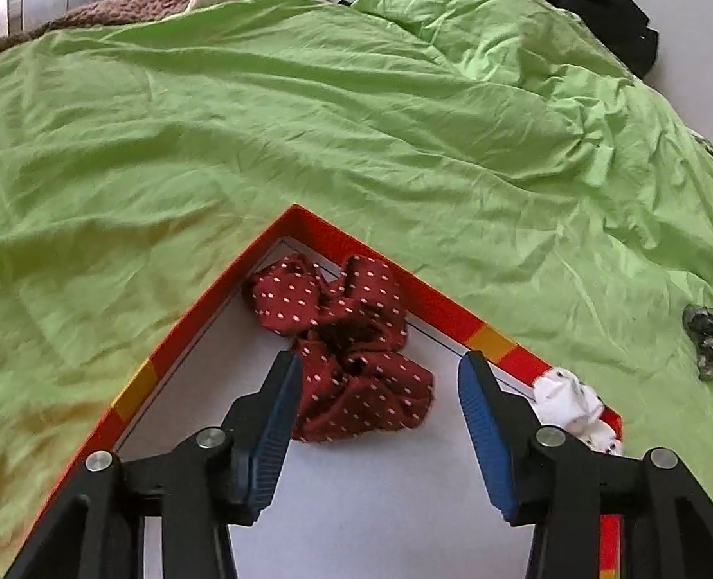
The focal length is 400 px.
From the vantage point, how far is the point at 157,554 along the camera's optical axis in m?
0.115

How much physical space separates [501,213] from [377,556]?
0.982ft

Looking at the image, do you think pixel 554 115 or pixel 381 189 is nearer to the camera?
pixel 381 189

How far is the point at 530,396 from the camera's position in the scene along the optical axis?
0.750 feet

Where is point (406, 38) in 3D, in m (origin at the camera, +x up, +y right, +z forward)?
(0.308, 0.058, 0.413)

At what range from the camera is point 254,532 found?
136 millimetres

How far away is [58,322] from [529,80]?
52.2cm

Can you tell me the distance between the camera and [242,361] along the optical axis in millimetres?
177

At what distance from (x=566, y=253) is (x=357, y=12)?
0.363 metres

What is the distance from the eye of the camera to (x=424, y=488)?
174mm

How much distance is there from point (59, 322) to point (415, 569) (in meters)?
0.197

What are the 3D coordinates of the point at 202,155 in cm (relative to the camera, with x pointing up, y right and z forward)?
(8.2, -9.9, 22.6)

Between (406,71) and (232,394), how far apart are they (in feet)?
1.091

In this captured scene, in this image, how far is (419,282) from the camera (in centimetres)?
21.2

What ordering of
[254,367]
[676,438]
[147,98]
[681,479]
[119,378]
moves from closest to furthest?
[681,479] → [119,378] → [254,367] → [147,98] → [676,438]

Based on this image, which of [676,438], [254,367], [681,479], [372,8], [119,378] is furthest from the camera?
[372,8]

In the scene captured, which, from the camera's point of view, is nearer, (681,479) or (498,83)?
(681,479)

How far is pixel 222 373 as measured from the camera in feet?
0.559

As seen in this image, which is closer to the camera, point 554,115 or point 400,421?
point 400,421

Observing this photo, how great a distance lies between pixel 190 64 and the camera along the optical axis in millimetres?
288

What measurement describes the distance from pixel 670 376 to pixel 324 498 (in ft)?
1.226

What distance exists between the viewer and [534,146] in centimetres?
38.2

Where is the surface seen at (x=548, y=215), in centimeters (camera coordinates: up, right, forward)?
(7.6, 20.3, 37.9)
